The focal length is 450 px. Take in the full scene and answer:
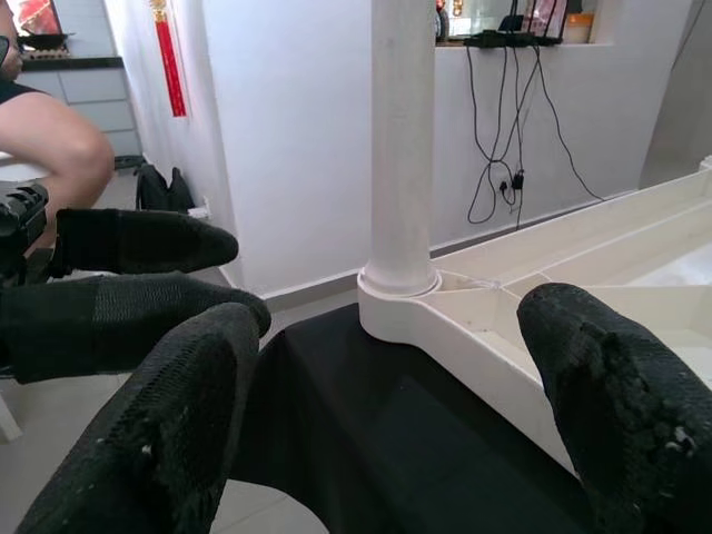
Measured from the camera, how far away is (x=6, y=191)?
0.15m

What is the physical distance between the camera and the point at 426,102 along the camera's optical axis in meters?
0.24

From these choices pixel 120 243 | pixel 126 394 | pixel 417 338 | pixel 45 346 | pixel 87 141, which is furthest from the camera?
pixel 87 141

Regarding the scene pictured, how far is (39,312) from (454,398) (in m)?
0.20

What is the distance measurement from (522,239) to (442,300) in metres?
0.09

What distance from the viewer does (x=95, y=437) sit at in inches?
2.32

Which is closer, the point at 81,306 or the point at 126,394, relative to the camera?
the point at 126,394

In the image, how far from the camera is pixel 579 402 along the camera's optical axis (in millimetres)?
76

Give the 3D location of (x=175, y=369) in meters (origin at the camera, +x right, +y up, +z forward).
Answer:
(-0.028, -0.016, 0.068)

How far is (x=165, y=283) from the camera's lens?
132 mm

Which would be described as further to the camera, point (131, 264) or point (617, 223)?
point (617, 223)

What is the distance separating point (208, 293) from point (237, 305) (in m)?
0.04

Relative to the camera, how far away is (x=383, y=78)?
0.23m

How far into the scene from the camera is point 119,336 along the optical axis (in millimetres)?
120

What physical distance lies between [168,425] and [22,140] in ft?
3.54

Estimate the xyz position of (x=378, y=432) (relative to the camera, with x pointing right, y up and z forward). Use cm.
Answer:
(1.0, -8.5, 23.1)

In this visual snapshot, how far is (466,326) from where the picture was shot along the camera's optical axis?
277mm
